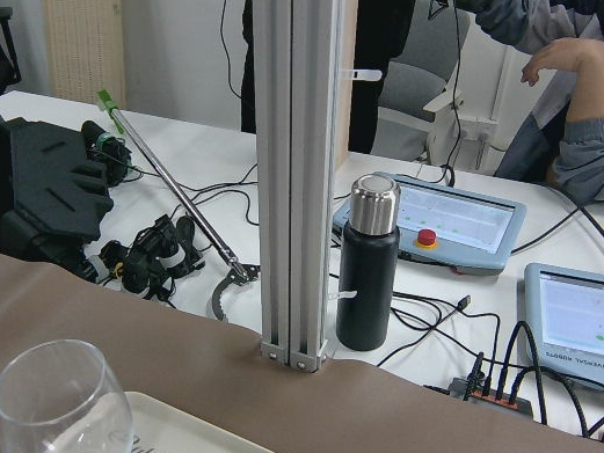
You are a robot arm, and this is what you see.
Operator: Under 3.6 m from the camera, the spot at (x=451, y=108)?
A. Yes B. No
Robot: A
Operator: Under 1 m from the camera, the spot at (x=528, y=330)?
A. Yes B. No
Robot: A
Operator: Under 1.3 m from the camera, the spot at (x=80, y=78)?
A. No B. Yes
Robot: A
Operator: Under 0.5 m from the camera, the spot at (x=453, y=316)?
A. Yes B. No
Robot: B
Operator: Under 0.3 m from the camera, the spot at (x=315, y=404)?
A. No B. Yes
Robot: A
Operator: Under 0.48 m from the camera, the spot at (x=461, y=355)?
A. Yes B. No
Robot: B
